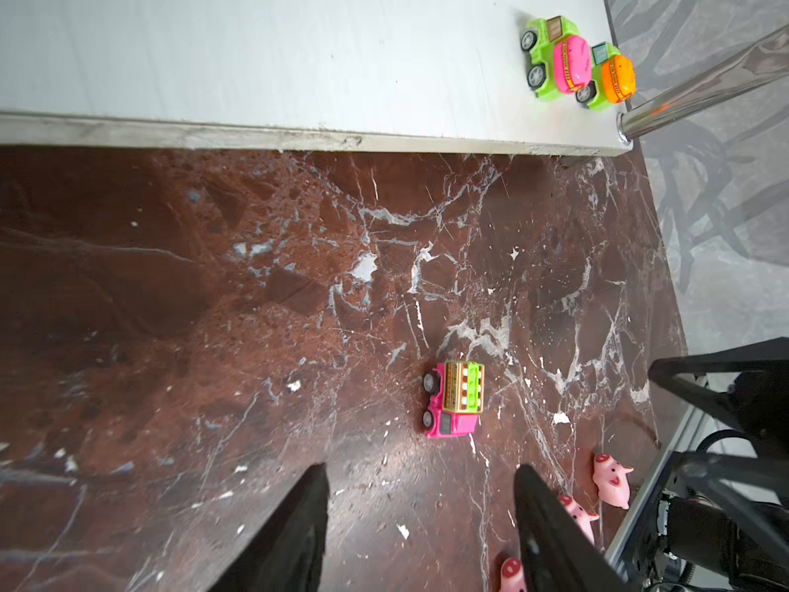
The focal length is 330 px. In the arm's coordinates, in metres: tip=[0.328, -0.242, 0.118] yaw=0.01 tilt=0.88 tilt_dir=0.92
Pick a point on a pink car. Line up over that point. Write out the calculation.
Pink car: pixel (452, 400)
Where the gripper would land: (299, 428)
Offset right in the image: about 0.085 m
Offset up in the image: about 0.010 m
Image right, in the arm's axes = (cos(yaw), sin(yaw)) = (cos(0.01), sin(0.01)) = (1.000, 0.010)
Image up, in the arm's axes = (-sin(yaw), cos(yaw)) = (-0.010, 1.000)
Move = offset right * image right + offset up * image up = 0.085 * (1.000, 0.010) + 0.010 * (-0.010, 1.000) = (0.085, 0.011) m
New position = tip + move = (0.328, -0.242) + (0.085, 0.011) = (0.413, -0.231) m
Distance to move = sqrt(0.085^2 + 0.011^2) = 0.086 m
Lined up before moving (within 0.02 m)? 0.086 >= 0.02, so no
